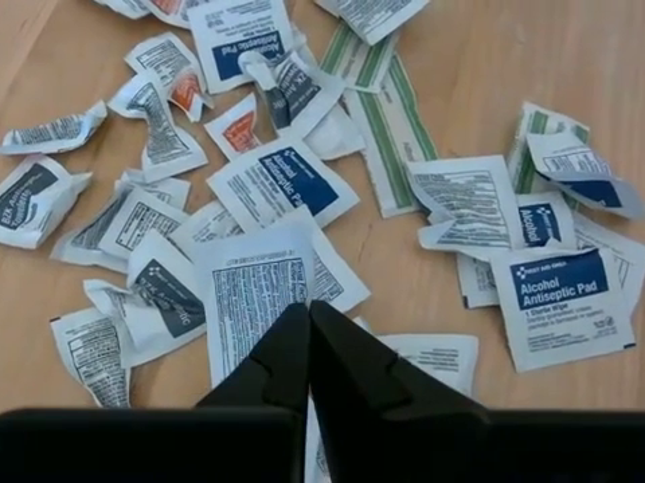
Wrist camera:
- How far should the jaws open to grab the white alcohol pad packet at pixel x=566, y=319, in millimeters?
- 49 millimeters.
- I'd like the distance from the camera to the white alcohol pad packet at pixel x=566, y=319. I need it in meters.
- 0.176 meters.
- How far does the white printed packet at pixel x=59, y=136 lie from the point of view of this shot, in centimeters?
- 22.2 centimeters.
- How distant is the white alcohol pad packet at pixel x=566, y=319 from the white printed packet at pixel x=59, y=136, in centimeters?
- 24.7 centimeters.
